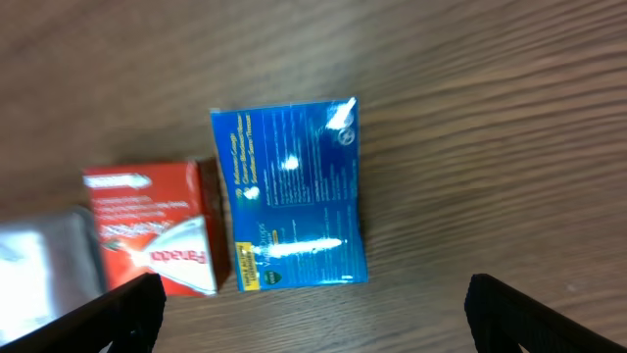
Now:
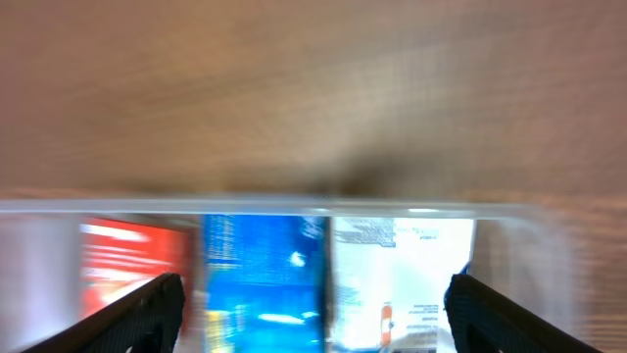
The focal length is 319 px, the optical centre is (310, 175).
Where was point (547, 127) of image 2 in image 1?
[271, 59]
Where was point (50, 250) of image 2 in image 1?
out of view
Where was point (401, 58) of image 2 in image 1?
[105, 19]
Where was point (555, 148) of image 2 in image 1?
[286, 79]
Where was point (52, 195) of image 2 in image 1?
out of view
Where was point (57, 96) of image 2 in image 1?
out of view
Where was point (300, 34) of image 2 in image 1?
out of view
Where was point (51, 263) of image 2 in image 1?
out of view
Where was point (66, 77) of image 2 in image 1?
out of view
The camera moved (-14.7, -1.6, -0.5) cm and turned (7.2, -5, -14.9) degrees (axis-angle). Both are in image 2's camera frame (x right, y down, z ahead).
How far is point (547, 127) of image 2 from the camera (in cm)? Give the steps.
Same point in image 1: (271, 59)
Lens distortion: small
Corrected for the turn = (271, 59) rotated by (-7.2, 5, 14.9) degrees = (324, 100)
Shift in x = 324 − 547 = -223 px
Pixels from centre = 324 − 310 = 14 px
Depth = (focal length × move right − pixels from centre × move ahead) ÷ shift = (319 × (-14.7) − 14 × (-0.5)) ÷ (-223) = (-4689.3 − (-7)) ÷ (-223) = -4682.3 ÷ (-223) = 21.0 cm
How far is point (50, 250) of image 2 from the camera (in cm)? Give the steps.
Same point in image 1: out of view, so can't triangulate
Depth by eye ≈ 28.9 cm
